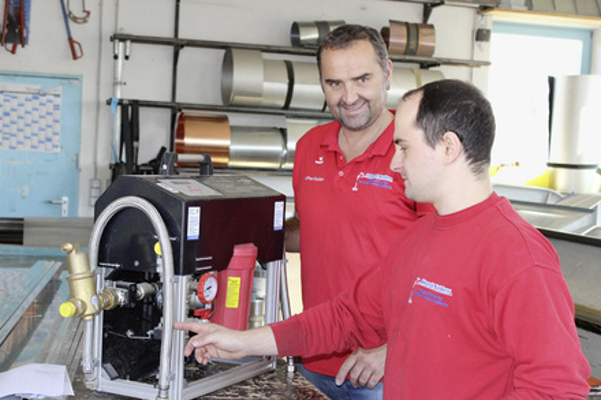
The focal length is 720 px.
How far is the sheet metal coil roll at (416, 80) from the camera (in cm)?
469.5
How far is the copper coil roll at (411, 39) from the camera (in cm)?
482.8
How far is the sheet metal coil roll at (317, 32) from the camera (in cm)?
472.3
